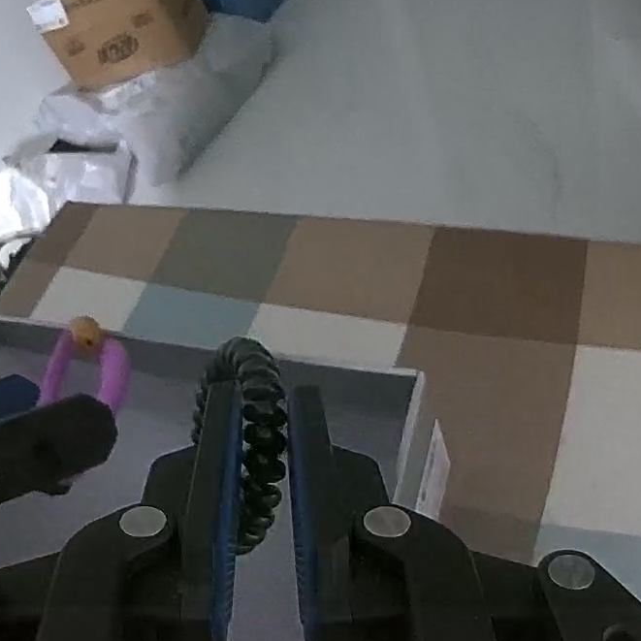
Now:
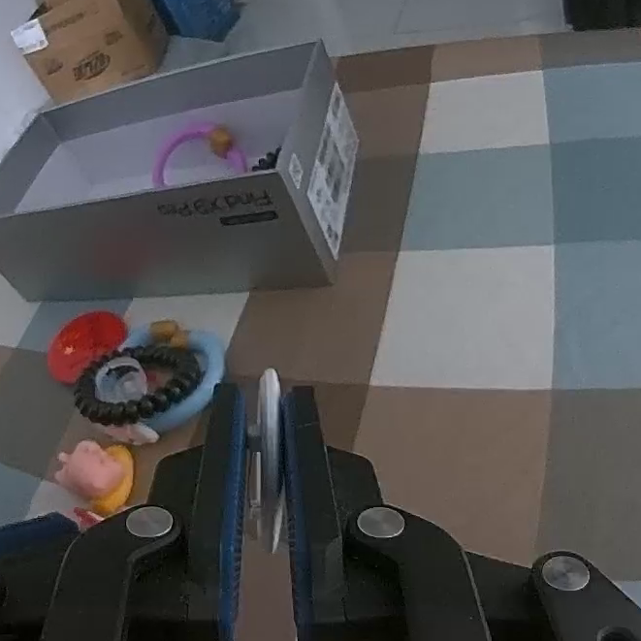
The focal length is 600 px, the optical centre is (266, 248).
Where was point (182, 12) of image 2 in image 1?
out of view
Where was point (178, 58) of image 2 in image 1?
[217, 44]
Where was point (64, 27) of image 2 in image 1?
[87, 5]
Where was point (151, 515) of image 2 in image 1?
on the gripper
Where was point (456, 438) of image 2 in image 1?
out of view
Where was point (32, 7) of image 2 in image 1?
out of view
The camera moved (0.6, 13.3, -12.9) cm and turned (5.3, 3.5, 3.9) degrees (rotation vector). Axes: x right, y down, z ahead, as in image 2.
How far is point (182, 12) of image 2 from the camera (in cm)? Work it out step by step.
In image 1: out of view, so can't triangulate
Estimated depth ~ 132.0 cm
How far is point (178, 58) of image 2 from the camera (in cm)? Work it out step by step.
In image 1: (217, 44)
Lens distortion: too large to triangulate
Estimated depth ~ 122.0 cm
